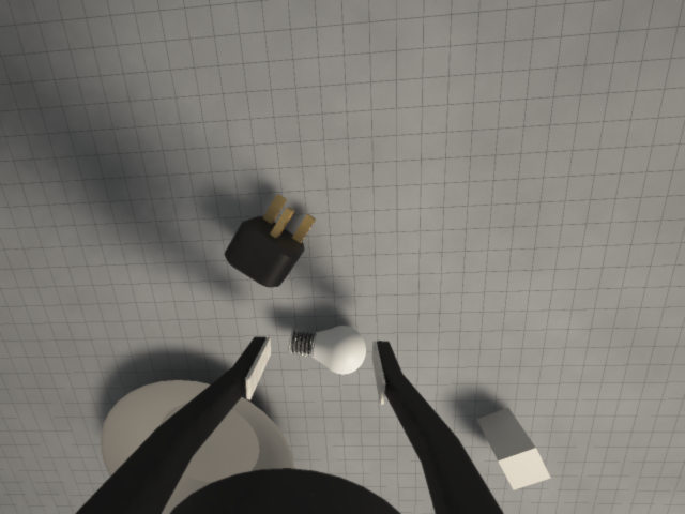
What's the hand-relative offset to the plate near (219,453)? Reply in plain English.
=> To get to the plate near (219,453): 9.2 cm left, 12.5 cm down and 3.8 cm forward.
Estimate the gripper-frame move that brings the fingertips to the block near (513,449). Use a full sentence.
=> Move the gripper 12.9 cm right, 7.7 cm down and 0.0 cm back.
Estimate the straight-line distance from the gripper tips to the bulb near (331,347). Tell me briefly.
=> approx 1.0 cm
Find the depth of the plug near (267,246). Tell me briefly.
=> Maybe 15.0 cm.
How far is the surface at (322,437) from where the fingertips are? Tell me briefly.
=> My estimate: 11.3 cm.
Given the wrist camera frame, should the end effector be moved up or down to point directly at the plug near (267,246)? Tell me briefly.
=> Go up.
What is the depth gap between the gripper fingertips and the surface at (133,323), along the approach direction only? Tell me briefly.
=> About 4.2 cm, forward only.
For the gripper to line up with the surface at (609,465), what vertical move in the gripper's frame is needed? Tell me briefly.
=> I'd say 12.2 cm down.
